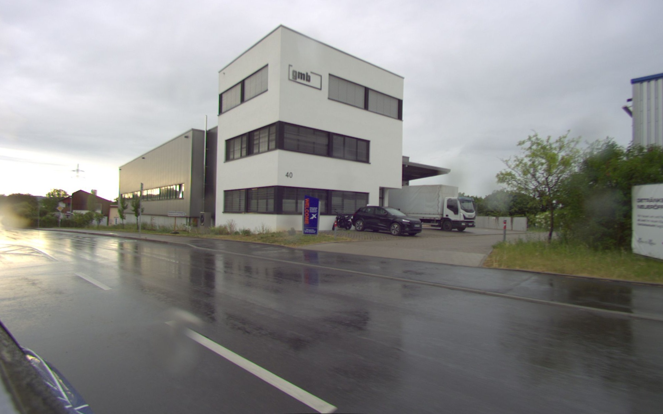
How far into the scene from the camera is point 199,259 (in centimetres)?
2976

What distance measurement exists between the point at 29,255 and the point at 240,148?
1347 cm

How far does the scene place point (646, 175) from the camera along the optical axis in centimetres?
903

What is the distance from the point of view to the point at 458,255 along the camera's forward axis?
10774mm

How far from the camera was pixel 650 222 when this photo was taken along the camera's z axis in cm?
853

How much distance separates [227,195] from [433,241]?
15.8 meters

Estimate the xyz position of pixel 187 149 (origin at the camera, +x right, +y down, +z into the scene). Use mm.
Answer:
(-12325, -4818, 30541)

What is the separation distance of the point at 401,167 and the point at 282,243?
48.5ft

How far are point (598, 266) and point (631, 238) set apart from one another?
3.17 meters

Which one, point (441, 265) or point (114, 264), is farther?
point (114, 264)

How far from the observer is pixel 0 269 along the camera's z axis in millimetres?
9843

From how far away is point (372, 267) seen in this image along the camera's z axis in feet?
81.4

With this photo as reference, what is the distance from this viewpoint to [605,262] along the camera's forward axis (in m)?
8.14

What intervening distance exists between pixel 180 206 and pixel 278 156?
1572 centimetres

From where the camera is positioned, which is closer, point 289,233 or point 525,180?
point 525,180

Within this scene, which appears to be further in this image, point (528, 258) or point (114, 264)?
point (114, 264)

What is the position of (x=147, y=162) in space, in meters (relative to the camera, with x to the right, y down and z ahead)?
(-21.75, -5.16, 41.92)

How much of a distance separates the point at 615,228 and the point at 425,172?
2757 centimetres

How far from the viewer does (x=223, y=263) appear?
84.7ft

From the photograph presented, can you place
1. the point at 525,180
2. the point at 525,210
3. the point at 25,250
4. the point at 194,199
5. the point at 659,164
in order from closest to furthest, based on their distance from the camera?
1. the point at 659,164
2. the point at 525,180
3. the point at 25,250
4. the point at 194,199
5. the point at 525,210

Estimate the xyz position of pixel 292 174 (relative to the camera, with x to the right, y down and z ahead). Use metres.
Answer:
(-2.01, -1.81, 20.62)

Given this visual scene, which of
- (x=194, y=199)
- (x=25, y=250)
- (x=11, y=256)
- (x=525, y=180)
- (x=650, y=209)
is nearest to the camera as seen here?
(x=650, y=209)

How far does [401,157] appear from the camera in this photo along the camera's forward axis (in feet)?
89.0
